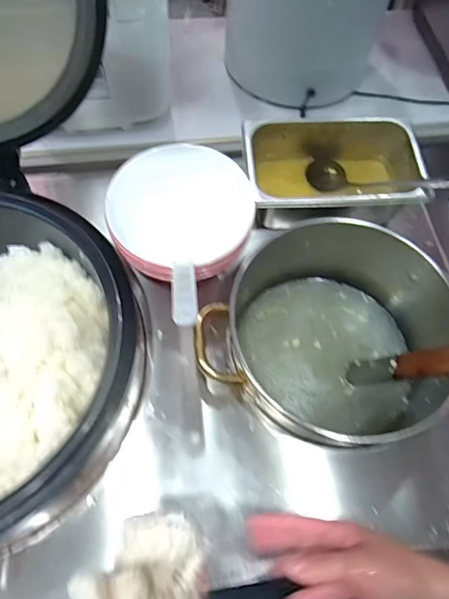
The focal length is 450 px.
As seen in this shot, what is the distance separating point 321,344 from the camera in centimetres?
71.9

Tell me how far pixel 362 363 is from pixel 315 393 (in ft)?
0.28

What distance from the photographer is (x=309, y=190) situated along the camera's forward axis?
2.446 feet

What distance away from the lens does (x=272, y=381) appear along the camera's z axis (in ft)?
2.26

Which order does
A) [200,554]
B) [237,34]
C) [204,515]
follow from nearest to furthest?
[200,554], [204,515], [237,34]

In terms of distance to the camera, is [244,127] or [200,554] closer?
[200,554]

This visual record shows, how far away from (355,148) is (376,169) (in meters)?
0.05

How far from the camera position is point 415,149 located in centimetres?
68.3

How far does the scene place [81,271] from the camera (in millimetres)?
668

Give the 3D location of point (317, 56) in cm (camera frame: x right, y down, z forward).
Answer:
(16.5, -43.0, 80.3)

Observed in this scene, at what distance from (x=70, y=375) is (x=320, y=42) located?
68.4 cm

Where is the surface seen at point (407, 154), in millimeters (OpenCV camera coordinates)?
(284, -225, 704)

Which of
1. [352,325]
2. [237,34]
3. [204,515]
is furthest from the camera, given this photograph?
[237,34]

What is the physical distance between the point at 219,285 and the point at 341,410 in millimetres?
262

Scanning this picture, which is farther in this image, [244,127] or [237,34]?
[237,34]

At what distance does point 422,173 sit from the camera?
664 millimetres

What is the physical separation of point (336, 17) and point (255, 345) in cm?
56.0

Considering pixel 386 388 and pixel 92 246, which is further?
pixel 386 388

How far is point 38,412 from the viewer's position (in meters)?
0.58

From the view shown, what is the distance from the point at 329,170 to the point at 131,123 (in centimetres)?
34.7

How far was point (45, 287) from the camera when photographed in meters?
0.65

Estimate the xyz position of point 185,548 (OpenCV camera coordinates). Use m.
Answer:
(-0.033, 0.210, 0.382)

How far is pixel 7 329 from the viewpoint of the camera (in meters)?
0.64
